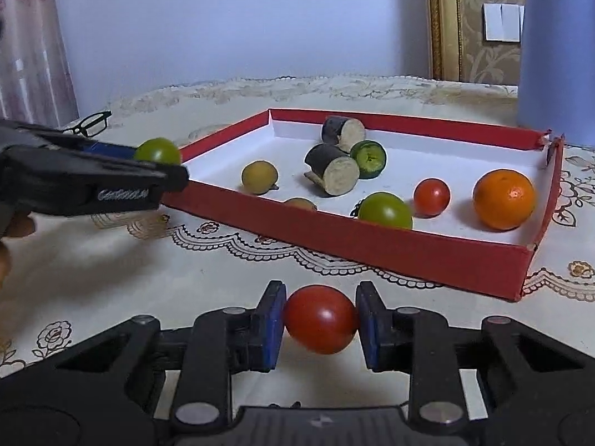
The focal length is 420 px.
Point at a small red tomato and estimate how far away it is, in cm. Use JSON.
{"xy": [430, 194], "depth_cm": 28.6}
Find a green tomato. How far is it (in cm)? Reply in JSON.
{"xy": [384, 209], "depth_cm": 24.9}
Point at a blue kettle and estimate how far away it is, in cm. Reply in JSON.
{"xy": [581, 74], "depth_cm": 36.1}
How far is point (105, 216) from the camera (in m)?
0.347
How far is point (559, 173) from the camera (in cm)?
26.0
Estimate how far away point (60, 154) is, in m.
0.159
